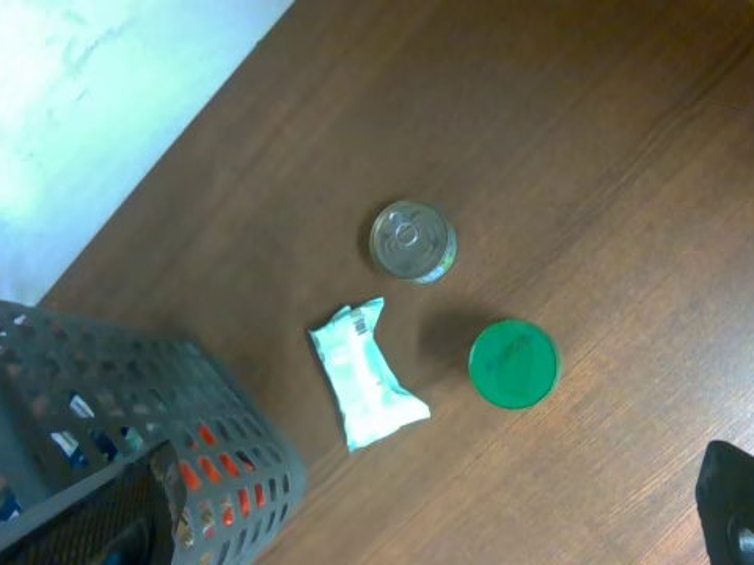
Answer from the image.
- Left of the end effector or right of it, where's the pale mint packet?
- left
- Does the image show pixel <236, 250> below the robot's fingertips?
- no
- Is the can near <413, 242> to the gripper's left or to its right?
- left
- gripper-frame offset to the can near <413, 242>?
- left by 2.9 cm / down by 8.9 cm / forward by 36.3 cm
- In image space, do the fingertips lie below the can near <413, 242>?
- yes
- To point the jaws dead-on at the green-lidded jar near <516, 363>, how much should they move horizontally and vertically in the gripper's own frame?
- right by 5.2 cm / down by 13.8 cm
